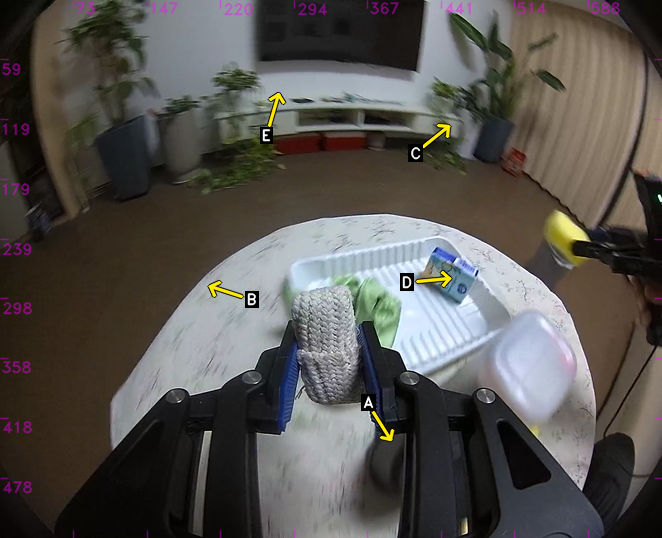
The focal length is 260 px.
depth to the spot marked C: 1848 mm
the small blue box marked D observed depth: 335 mm
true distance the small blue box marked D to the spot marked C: 2156 mm
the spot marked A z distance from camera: 200 mm
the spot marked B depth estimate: 340 mm
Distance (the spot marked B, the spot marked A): 302 mm
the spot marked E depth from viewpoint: 1599 mm
